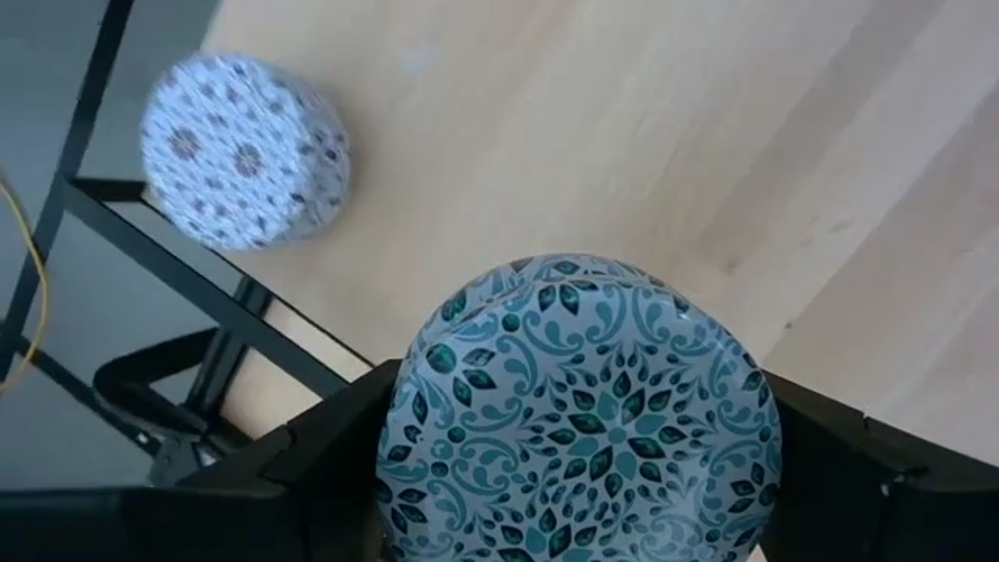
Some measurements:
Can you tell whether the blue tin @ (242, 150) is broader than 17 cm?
No

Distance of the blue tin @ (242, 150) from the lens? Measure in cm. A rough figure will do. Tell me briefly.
In camera coordinates, the blue tin @ (242, 150) has a depth of 15 cm.

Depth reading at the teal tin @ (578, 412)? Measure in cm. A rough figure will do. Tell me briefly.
The camera is separated from the teal tin @ (578, 412) by 7 cm.

